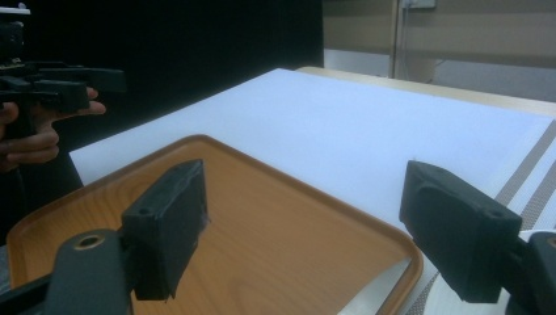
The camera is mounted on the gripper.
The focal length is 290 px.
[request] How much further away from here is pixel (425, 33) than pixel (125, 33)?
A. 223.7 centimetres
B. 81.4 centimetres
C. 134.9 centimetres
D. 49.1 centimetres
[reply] B.
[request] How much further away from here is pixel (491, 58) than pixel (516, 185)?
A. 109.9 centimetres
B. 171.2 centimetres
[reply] A.
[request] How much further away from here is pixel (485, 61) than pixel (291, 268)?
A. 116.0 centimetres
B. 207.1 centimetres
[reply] A.
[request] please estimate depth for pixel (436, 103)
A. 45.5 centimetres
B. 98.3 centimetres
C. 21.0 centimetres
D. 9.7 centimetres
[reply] A.
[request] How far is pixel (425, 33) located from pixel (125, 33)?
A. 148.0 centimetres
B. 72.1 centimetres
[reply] A.
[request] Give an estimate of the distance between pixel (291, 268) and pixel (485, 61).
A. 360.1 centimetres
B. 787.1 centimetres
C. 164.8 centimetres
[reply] C.
